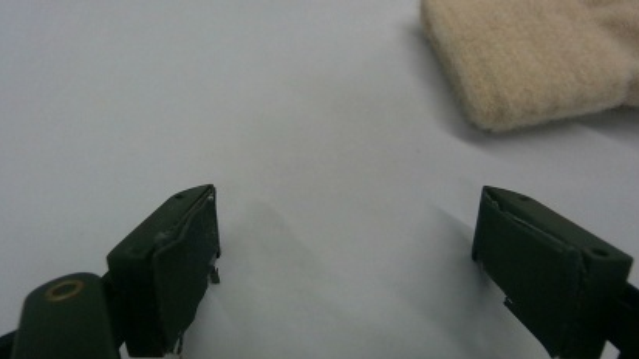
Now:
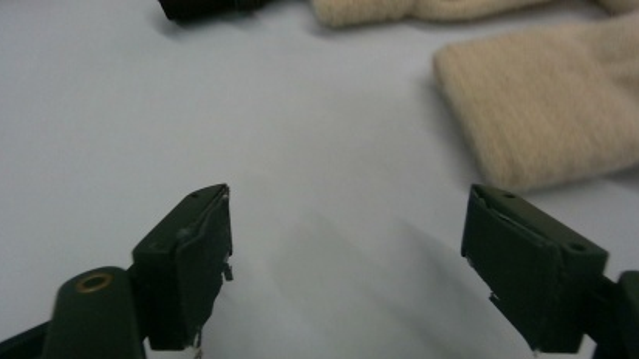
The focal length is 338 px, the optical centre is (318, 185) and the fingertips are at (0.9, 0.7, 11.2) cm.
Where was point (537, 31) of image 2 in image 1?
out of view
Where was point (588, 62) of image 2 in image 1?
[576, 5]
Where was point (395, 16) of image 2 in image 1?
out of view
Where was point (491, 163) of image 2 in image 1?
[476, 98]
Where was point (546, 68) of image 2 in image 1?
[535, 9]
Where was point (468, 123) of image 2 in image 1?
[454, 60]
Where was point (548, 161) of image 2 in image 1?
[533, 97]
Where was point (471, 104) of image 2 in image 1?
[458, 41]
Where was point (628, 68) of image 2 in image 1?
[615, 12]
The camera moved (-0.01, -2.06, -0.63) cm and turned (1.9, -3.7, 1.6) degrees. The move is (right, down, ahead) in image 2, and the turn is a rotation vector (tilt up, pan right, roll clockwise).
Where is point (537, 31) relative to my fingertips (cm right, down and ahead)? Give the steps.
Same point in image 1: out of view, so can't triangulate
Depth ~ 14.7 cm
Right of the camera ~ 9.7 cm
Down from the camera ~ -6.8 cm
Offset = (right, down, depth) - fingertips = (9.7, -6.8, 14.7) - (0.9, 0.7, 11.2) = (8.8, -7.5, 3.5) cm
Between the fingers? no
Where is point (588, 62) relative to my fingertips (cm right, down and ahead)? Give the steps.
Same point in image 1: (576, 5)
Lens distortion: small
With the camera's turn undone = (576, 5) rotated by (-1.9, 3.7, -1.6) degrees = (602, 2)
Parallax in y = 2 - 62 = -60 px
Pixels from centre = 2 - 185 = -183 px
Depth = (focal length * move down - pixels from centre * move ahead) / parallax = (338 * (-2.06) - (-183) * (-0.63)) / (-60) = (-696.28 - 115.29) / (-60) = -811.57 / (-60) = 13.5 cm
Right of the camera = (x - centre x) * depth / focal length = (588 - 318) * 13.5 / 338 = 10.8 cm
Down from the camera = (y - centre y) * depth / focal length = (62 - 185) * 13.5 / 338 = -4.9 cm
Offset = (right, down, depth) - fingertips = (10.8, -4.9, 13.5) - (0.9, 0.7, 11.2) = (9.9, -5.6, 2.3) cm
Between the fingers? no
